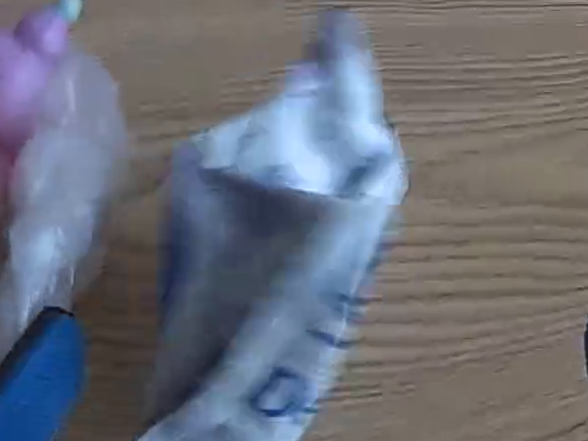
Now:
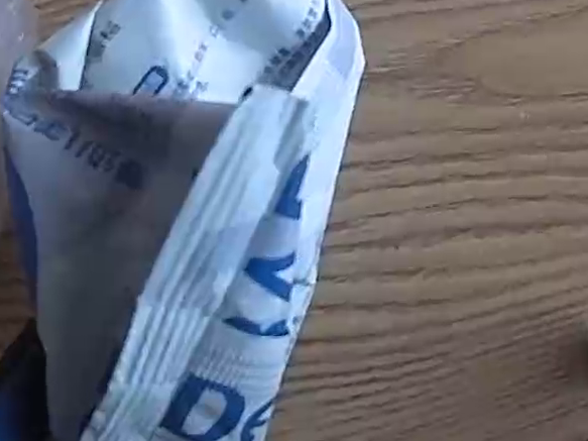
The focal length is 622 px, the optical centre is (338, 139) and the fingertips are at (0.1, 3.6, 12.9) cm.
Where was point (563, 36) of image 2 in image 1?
[528, 158]
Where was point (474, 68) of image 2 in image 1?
[455, 179]
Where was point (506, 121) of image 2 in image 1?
[480, 220]
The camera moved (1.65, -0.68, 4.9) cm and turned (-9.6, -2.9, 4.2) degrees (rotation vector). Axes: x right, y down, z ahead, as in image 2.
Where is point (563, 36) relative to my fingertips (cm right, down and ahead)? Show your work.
Match in image 1: (528, 158)
Lens distortion: too large to triangulate
Depth by eye ≈ 16.3 cm
Right of the camera ≈ 6.3 cm
Down from the camera ≈ -2.8 cm
From the fingertips = (right, down, depth) - fingertips = (6.3, -2.8, 16.3) - (0.1, 3.6, 12.9) = (6.2, -6.4, 3.4) cm
If I closed now, would that point be between the fingertips? no
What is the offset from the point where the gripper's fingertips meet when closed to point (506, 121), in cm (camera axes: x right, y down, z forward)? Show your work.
Match in image 1: (480, 220)
Lens distortion: small
With the camera's turn undone = (480, 220) rotated by (9.6, 2.9, -4.2) degrees = (514, 104)
Shift in y = 104 - 121 = -17 px
Pixels from centre = 104 - 139 = -35 px
Depth = (focal length · move down - pixels from centre · move ahead) / shift = (622 · (-0.68) - (-35) · 4.9) / (-17) = (-422.96 - (-171.5)) / (-17) = -251.46 / (-17) = 14.8 cm
Right of the camera = (x - centre x) · depth / focal length = (506 - 338) · 14.8 / 622 = 4.0 cm
Down from the camera = (y - centre y) · depth / focal length = (121 - 139) · 14.8 / 622 = -0.4 cm
From the fingertips = (right, down, depth) - fingertips = (4.0, -0.4, 14.8) - (0.1, 3.6, 12.9) = (3.9, -4.0, 1.9) cm
If I closed now, would that point be between the fingertips? no
